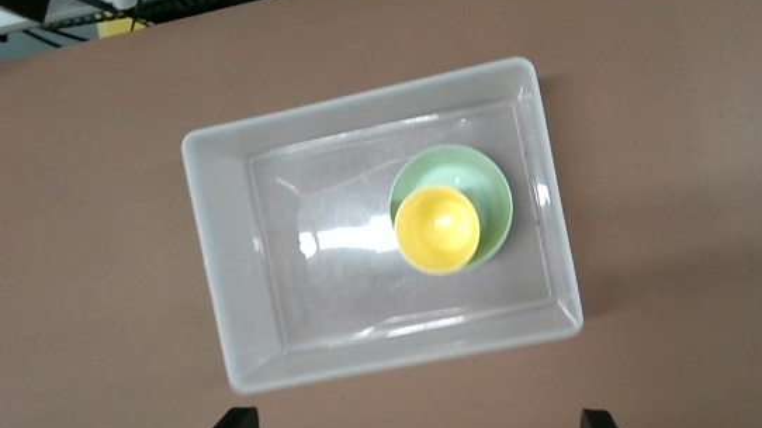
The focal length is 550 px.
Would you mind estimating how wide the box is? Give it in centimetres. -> 32.0
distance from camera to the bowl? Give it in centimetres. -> 54.5
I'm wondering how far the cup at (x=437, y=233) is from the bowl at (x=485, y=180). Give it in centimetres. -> 9.0
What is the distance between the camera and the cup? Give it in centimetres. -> 48.7
